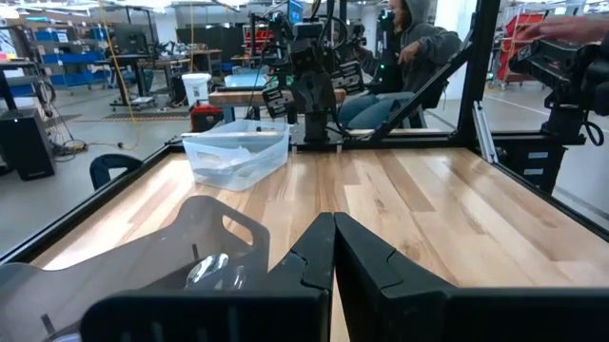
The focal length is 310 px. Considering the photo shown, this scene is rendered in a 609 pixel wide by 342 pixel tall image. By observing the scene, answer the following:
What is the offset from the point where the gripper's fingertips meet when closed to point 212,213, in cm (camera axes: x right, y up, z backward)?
(-11.9, -2.7, -24.7)

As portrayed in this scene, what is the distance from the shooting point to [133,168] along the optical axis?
2.045 feet

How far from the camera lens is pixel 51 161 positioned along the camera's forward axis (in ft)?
9.742

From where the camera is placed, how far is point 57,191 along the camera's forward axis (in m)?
2.631

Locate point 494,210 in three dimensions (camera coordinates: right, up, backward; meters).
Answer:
(0.288, -0.057, -0.468)

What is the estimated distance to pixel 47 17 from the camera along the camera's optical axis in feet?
14.657

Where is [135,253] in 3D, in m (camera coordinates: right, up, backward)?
(-0.183, -0.086, -0.328)

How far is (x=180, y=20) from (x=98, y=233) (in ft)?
17.322

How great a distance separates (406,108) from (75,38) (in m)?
5.791

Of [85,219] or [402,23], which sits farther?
[402,23]

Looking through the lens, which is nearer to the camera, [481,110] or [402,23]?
[481,110]

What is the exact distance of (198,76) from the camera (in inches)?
189.30

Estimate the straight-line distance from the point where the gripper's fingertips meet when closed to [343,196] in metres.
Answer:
0.422

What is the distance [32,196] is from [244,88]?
2185 millimetres

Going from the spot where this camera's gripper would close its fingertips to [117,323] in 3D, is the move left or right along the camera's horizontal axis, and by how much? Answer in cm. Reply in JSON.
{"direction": "left", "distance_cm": 3.2}

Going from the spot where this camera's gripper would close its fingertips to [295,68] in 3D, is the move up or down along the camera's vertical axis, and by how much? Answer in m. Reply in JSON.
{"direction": "up", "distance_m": 0.207}

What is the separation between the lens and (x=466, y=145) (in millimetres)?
733

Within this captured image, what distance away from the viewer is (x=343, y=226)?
0.091 m

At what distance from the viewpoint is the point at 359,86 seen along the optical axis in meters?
0.566

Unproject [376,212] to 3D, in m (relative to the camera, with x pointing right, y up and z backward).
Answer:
(0.107, -0.060, -0.473)

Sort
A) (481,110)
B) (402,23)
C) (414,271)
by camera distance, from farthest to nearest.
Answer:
(402,23)
(481,110)
(414,271)

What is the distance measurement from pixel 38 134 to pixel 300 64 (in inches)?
131.45

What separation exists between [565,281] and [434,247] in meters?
0.133

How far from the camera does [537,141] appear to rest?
730 mm

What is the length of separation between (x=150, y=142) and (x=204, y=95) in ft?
5.210

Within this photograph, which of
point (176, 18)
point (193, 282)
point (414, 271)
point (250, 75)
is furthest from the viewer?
point (176, 18)

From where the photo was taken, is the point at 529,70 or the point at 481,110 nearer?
the point at 481,110
